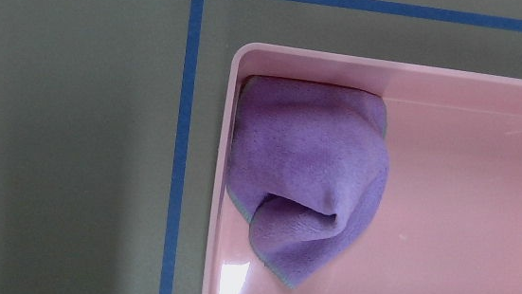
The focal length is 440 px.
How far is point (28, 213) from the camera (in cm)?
34.4
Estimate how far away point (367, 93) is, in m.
0.34
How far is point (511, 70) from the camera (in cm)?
38.0
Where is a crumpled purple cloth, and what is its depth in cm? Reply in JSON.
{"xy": [308, 170], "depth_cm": 27.2}
